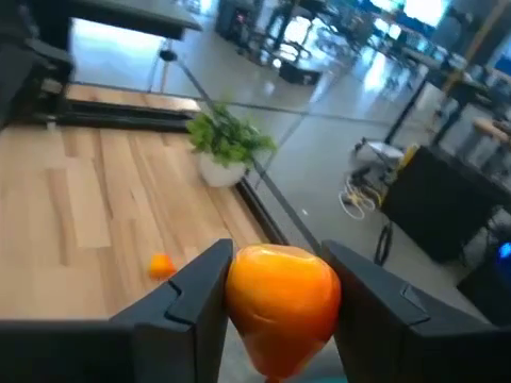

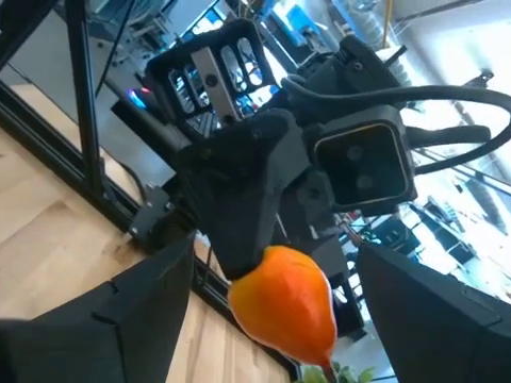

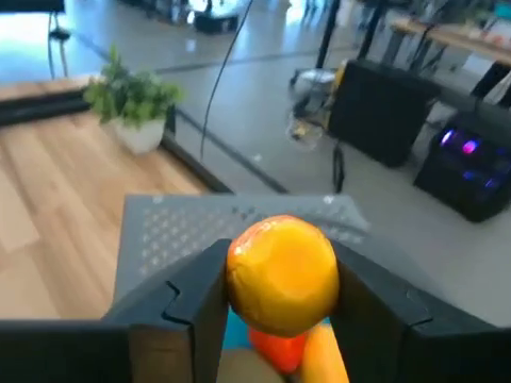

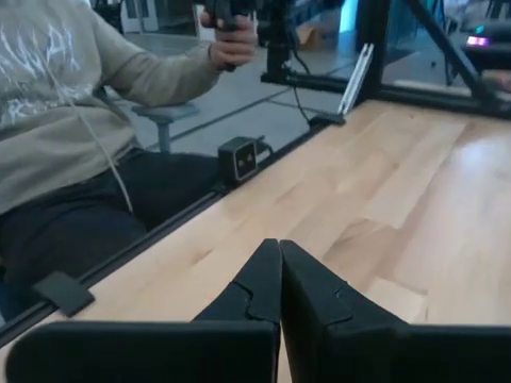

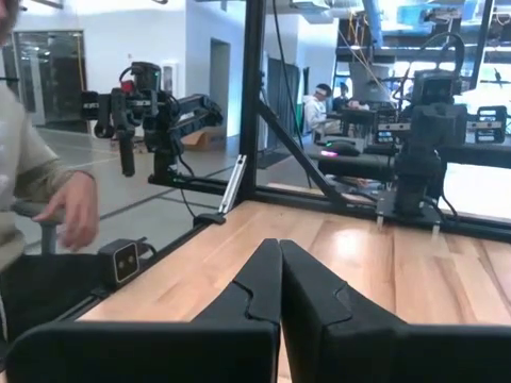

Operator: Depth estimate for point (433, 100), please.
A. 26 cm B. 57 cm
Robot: B. 57 cm
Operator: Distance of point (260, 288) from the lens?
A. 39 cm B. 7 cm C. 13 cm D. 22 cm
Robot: B. 7 cm
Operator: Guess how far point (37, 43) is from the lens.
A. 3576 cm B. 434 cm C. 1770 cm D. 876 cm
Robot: B. 434 cm
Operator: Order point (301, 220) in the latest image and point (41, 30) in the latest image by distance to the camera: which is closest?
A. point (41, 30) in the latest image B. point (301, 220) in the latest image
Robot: B. point (301, 220) in the latest image
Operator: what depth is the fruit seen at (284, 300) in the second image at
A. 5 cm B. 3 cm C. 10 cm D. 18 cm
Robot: C. 10 cm
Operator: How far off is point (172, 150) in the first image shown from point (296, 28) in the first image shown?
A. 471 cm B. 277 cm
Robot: A. 471 cm
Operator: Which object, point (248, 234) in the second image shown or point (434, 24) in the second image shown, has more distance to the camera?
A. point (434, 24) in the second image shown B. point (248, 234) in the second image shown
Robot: A. point (434, 24) in the second image shown
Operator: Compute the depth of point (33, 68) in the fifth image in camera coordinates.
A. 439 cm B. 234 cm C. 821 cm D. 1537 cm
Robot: A. 439 cm
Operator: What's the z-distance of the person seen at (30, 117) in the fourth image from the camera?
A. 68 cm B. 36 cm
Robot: A. 68 cm
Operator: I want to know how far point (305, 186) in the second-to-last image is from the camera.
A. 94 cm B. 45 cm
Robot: B. 45 cm
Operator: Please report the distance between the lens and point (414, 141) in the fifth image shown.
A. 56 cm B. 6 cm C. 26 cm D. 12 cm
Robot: A. 56 cm
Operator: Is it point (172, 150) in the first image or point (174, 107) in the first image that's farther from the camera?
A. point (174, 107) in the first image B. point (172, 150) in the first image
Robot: A. point (174, 107) in the first image
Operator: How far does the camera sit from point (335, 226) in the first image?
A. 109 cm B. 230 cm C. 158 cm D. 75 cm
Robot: B. 230 cm
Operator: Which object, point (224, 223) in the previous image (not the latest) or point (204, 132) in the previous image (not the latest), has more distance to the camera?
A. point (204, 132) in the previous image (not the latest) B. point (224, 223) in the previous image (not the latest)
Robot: A. point (204, 132) in the previous image (not the latest)
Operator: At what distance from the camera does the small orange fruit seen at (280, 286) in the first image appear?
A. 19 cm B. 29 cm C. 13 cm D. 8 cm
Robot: D. 8 cm
